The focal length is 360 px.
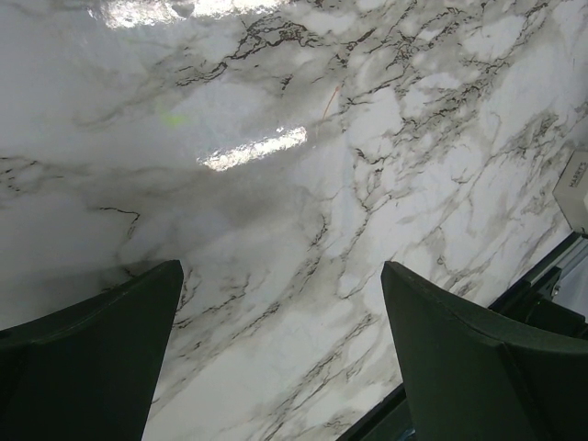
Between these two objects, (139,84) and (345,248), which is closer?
(139,84)

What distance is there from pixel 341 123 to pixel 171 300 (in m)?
0.117

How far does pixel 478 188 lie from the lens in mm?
303

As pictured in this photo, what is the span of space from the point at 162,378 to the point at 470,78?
0.855ft

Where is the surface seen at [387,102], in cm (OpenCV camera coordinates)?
(5.1, -6.8, 20.0)

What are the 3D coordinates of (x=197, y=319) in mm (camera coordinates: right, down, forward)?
(-47, 45, 172)

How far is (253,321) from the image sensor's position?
19.4 cm

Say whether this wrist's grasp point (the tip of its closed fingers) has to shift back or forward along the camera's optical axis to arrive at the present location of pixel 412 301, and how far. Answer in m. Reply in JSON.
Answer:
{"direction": "back", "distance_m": 0.035}

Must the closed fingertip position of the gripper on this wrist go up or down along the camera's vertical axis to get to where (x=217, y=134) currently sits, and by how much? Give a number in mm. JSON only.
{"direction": "up", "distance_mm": 55}

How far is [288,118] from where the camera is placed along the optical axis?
164 millimetres

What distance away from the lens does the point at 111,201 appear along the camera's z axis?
13.0cm

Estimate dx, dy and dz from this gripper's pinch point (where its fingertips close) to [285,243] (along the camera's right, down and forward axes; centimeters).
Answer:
(0.1, -0.9, 4.0)

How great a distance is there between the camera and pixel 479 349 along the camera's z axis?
73 mm

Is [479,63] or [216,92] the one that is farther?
[479,63]

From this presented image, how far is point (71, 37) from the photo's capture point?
4.21 inches

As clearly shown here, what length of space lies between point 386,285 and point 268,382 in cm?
11.7

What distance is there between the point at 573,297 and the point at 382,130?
740mm

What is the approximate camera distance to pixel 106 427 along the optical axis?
0.091 metres

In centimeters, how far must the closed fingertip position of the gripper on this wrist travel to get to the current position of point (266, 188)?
4.2

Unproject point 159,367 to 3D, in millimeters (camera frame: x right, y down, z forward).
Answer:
(-49, 51, 127)

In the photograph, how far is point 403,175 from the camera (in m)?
0.232

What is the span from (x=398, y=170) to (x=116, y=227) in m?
0.165

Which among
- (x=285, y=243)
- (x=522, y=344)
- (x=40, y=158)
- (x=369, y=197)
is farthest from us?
(x=369, y=197)

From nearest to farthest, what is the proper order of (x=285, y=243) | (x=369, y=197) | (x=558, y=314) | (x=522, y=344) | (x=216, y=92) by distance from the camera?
(x=522, y=344) → (x=216, y=92) → (x=285, y=243) → (x=369, y=197) → (x=558, y=314)

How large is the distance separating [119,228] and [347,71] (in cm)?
12.6

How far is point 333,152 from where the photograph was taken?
0.188 metres
